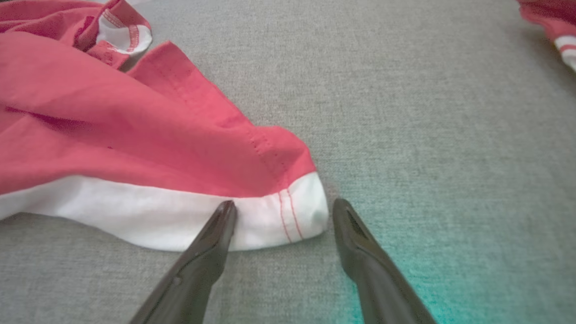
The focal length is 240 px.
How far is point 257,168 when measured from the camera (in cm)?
9.9

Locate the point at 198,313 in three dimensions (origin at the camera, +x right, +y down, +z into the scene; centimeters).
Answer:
(-2.5, 4.3, 6.4)

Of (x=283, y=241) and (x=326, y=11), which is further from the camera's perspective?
(x=326, y=11)

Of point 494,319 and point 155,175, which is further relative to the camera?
point 155,175

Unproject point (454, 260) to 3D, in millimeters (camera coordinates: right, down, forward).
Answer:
(61, 36, 87)

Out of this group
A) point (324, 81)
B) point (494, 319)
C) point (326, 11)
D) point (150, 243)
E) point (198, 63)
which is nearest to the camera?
point (494, 319)

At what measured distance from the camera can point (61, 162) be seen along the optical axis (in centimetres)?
10.4

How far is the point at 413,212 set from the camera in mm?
97

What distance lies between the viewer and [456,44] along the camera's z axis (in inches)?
6.04

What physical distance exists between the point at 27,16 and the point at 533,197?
1.244ft

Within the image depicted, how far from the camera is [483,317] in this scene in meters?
0.077

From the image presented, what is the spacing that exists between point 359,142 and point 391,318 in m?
0.077

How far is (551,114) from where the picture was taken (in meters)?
0.119

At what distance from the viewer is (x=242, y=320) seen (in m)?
0.082

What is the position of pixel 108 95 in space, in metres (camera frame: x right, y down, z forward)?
(-0.080, -0.030, 0.109)

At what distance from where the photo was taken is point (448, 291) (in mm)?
82

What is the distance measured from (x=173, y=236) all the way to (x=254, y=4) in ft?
0.650

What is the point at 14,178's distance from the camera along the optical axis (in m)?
0.098

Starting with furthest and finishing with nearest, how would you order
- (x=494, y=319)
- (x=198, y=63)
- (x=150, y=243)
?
(x=198, y=63) → (x=150, y=243) → (x=494, y=319)

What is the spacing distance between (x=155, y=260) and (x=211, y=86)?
94 millimetres

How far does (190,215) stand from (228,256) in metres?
0.023

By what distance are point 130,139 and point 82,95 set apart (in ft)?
0.100

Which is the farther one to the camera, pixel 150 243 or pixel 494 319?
pixel 150 243
